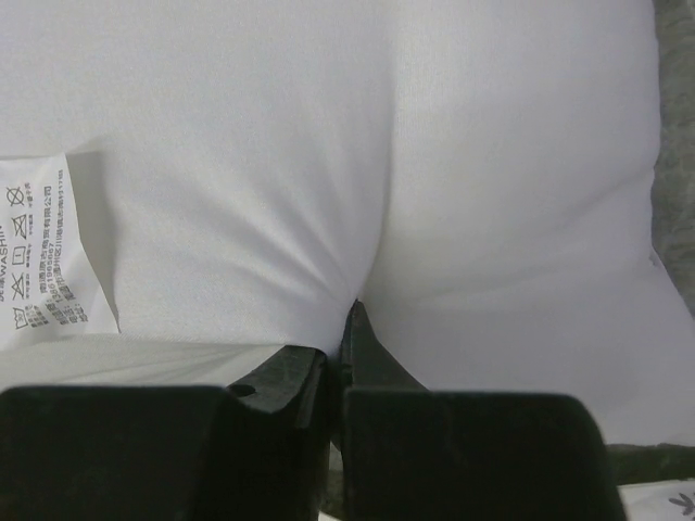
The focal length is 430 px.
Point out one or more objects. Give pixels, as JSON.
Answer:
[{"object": "pillow", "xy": [436, 164]}]

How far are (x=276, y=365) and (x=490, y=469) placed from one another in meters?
0.07

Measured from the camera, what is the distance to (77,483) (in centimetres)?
3.0

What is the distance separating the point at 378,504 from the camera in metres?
0.03

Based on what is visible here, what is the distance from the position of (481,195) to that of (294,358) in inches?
3.95

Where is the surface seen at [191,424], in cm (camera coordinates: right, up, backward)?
(-1.2, -1.3, -3.2)

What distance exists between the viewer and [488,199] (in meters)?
0.16

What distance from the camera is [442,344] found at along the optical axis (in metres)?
0.16

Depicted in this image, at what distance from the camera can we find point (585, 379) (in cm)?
15.9

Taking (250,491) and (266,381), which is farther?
(266,381)

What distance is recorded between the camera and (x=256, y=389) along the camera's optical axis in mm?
74

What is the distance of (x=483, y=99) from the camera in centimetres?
15.7

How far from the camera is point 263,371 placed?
0.09 metres

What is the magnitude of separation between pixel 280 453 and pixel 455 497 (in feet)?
0.10

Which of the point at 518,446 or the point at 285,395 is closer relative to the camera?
the point at 518,446

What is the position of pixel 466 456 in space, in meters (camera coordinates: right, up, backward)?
(0.008, -0.014, -0.030)
